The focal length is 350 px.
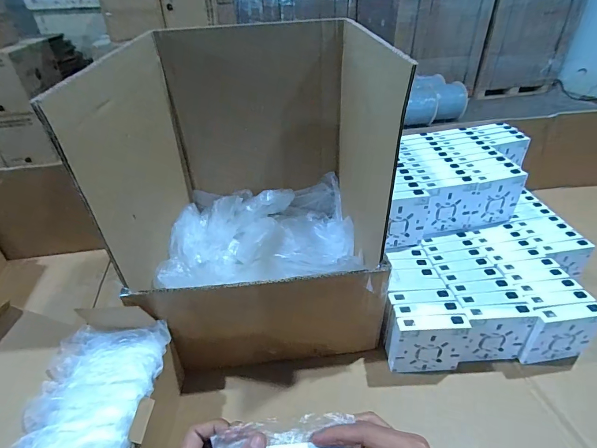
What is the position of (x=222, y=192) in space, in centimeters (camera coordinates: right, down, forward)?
(-14.3, -5.9, 64.7)

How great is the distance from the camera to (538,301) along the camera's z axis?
17.42 inches

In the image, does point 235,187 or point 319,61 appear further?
point 235,187

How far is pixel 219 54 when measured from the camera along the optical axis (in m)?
0.518

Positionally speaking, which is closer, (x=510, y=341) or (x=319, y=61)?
(x=510, y=341)

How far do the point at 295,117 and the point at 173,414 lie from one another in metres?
0.469

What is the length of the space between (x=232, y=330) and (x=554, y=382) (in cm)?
41.4

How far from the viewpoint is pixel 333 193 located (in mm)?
671

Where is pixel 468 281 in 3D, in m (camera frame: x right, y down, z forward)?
(0.232, 0.078, 0.475)

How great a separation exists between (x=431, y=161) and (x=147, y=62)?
45.4 cm

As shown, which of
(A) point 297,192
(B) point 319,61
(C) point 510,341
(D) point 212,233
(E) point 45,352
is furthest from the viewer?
(A) point 297,192

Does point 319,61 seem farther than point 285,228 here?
No

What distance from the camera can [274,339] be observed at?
454mm

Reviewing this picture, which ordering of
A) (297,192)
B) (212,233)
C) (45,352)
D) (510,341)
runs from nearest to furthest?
1. (45,352)
2. (510,341)
3. (212,233)
4. (297,192)

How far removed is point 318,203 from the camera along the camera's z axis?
2.254ft

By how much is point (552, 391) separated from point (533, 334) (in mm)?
75

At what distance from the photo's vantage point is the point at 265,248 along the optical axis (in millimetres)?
560

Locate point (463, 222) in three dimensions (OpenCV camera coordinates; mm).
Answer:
(265, -3, 557)

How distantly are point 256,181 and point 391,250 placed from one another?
0.277m

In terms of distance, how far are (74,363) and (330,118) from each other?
1.625ft

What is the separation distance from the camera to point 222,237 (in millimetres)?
584

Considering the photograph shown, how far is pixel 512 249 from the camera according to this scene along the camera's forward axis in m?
0.527

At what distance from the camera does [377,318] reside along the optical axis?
1.469ft
